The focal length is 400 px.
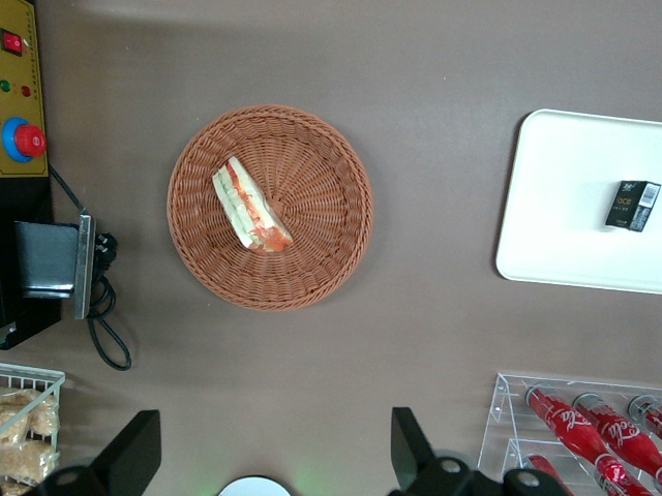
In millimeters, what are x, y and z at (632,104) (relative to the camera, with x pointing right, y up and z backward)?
(452, 225, -603)

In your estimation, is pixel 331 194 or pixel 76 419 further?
pixel 76 419

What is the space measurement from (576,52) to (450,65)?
18.7 cm

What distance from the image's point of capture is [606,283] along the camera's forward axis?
657 millimetres

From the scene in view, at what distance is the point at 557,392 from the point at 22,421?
0.883 metres

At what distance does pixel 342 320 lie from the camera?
2.177 feet

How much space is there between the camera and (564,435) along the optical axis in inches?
23.21

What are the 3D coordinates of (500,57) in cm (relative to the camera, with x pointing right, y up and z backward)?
(24.5, 28.9, -58.8)

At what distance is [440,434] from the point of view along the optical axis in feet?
2.322

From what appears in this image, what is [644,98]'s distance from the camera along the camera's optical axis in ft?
1.975

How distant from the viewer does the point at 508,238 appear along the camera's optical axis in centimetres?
63.8

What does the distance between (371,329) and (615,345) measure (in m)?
0.420

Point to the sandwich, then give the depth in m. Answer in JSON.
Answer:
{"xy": [251, 205], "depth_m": 0.513}

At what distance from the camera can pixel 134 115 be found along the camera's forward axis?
1.952ft

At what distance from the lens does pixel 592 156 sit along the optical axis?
616 millimetres

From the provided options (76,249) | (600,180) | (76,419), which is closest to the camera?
(76,249)

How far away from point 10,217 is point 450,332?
0.668 m

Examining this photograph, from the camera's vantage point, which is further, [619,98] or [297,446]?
[297,446]
